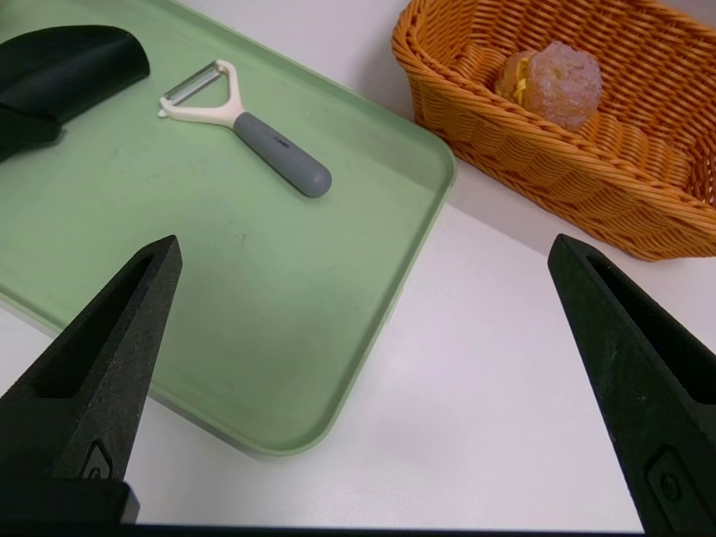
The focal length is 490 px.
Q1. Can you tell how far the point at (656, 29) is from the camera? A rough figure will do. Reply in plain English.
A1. From the lens, the point at (656, 29) is about 40 centimeters away.

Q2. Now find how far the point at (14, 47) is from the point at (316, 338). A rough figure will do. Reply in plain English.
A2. Straight-line distance, the point at (316, 338) to the point at (14, 47): 29 centimeters.

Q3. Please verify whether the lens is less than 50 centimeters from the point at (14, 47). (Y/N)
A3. Y

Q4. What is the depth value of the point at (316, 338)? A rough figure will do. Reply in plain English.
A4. The camera is separated from the point at (316, 338) by 30 centimeters.

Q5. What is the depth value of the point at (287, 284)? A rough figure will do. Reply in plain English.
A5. In this image, the depth of the point at (287, 284) is roughly 31 centimeters.

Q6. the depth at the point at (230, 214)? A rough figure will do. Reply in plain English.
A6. From the viewpoint of this photo, the point at (230, 214) is 33 centimeters away.

